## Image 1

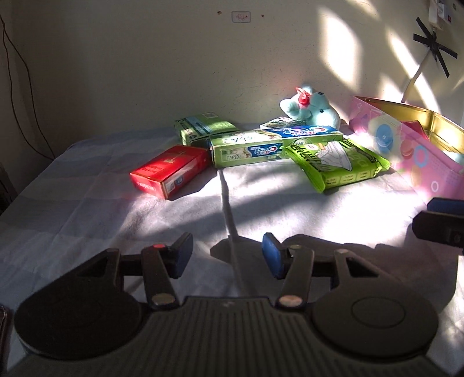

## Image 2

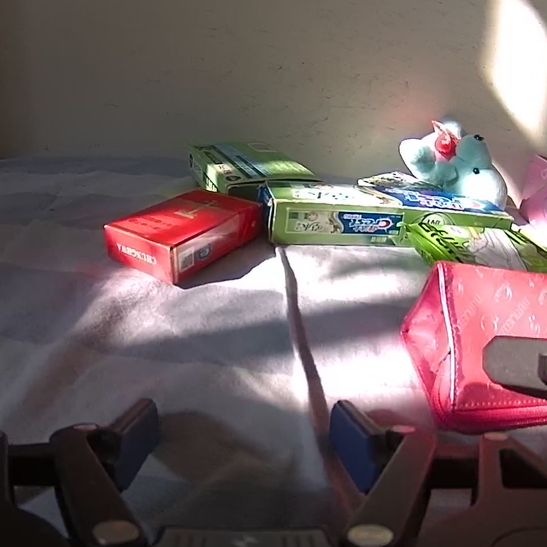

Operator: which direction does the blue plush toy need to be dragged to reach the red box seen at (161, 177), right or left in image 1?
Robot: left
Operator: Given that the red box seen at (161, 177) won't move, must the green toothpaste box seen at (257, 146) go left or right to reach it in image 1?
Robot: left
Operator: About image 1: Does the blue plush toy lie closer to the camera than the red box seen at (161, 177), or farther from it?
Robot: farther
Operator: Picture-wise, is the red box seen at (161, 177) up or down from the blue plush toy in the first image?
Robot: down
